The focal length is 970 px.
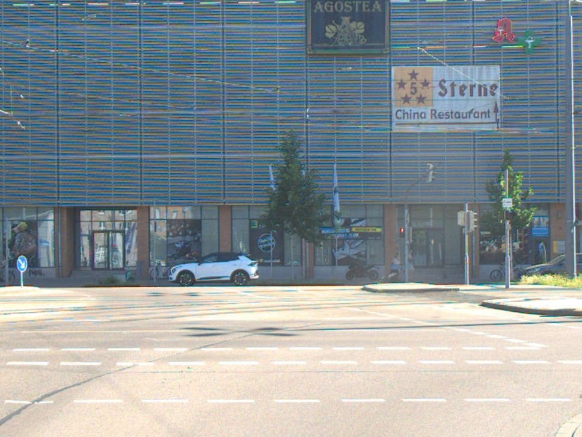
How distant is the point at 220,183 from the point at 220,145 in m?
2.35

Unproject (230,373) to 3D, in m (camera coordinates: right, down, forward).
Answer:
(-0.75, 1.83, 11.96)

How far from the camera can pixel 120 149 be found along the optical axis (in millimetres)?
62769

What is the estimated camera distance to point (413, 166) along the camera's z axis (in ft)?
206

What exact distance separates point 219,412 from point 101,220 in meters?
57.3

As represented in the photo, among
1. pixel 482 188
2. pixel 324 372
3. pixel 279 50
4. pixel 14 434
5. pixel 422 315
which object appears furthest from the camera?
pixel 279 50

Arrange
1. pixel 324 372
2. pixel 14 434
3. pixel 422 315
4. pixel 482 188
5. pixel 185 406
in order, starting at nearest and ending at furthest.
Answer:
pixel 14 434
pixel 185 406
pixel 324 372
pixel 422 315
pixel 482 188

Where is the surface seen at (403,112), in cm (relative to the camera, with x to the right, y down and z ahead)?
(721, -646, 6269)

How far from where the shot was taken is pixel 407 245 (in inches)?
2154

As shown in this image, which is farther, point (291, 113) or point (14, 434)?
point (291, 113)

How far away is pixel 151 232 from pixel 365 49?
1778 centimetres

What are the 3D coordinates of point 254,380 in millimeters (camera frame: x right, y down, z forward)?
(-431, 1829, 11483)

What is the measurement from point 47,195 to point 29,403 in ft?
180

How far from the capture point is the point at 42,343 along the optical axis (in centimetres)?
1535

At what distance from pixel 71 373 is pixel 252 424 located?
12.7 feet

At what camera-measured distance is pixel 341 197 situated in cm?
6265

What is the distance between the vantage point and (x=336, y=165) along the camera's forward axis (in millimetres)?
61004

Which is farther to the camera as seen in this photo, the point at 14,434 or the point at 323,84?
the point at 323,84

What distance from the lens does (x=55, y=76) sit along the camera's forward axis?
63116 mm

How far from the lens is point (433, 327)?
62.1ft

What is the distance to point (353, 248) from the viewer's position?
63.1 metres

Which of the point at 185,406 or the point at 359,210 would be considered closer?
the point at 185,406

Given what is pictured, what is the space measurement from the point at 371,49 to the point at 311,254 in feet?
43.0
